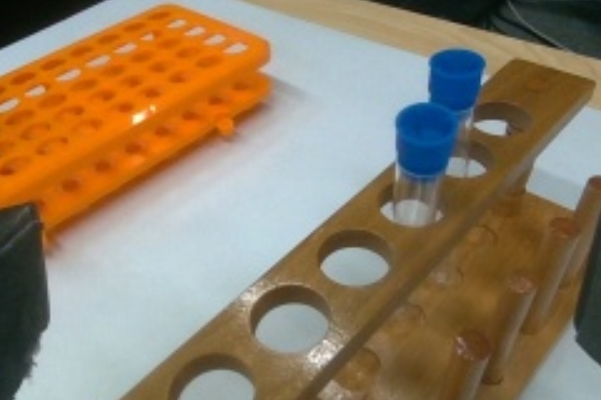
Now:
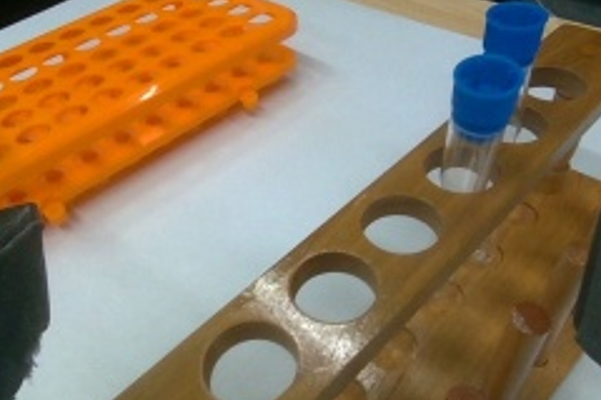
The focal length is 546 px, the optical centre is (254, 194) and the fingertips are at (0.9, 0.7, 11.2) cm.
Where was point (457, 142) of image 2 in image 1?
[404, 181]
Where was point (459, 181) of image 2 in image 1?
[409, 214]
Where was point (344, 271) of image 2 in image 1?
[302, 302]
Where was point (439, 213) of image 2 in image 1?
[390, 246]
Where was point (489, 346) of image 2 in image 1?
[445, 366]
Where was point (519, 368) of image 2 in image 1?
[466, 390]
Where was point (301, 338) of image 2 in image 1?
[259, 369]
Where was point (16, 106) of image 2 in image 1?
out of view
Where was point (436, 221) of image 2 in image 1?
[388, 253]
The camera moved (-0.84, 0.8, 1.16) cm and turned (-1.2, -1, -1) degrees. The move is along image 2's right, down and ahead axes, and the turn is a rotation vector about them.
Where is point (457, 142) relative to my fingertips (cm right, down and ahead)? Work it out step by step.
In image 1: (404, 181)
Lens distortion: small
With the camera's turn undone = (404, 181) rotated by (1.2, 1, 1) degrees = (415, 172)
Parallax in x = 415 - 457 = -42 px
Pixels from centre = 415 - 254 = 161 px
Depth = (focal length × move right - pixels from centre × move ahead) / parallax = (546 × (-0.84) - 161 × 1.16) / (-42) = (-458.64 - 186.76) / (-42) = -645.4 / (-42) = 15.4 cm
Right of the camera = (x - centre x) × depth / focal length = (457 - 254) × 15.4 / 546 = 5.7 cm
Down from the camera = (y - centre y) × depth / focal length = (142 - 194) × 15.4 / 546 = -1.5 cm
From the fingertips = (right, down, depth) - fingertips = (5.7, -1.5, 15.4) - (0.9, 0.7, 11.2) = (4.8, -2.2, 4.2) cm
If I closed now, would that point be between the fingertips? no
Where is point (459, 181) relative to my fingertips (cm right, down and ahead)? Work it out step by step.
In image 1: (409, 214)
Lens distortion: small
With the camera's turn undone = (409, 214) rotated by (1.2, 1, 1) degrees = (419, 205)
Parallax in x = 419 - 459 = -40 px
Pixels from centre = 419 - 254 = 165 px
Depth = (focal length × move right - pixels from centre × move ahead) / parallax = (546 × (-0.84) - 165 × 1.16) / (-40) = (-458.64 - 191.4) / (-40) = -650.04 / (-40) = 16.3 cm
Right of the camera = (x - centre x) × depth / focal length = (459 - 254) × 16.3 / 546 = 6.1 cm
Down from the camera = (y - centre y) × depth / focal length = (181 - 194) × 16.3 / 546 = -0.4 cm
From the fingertips = (right, down, depth) - fingertips = (6.1, -0.4, 16.3) - (0.9, 0.7, 11.2) = (5.2, -1.1, 5.1) cm
If I closed now, would that point be between the fingertips? no
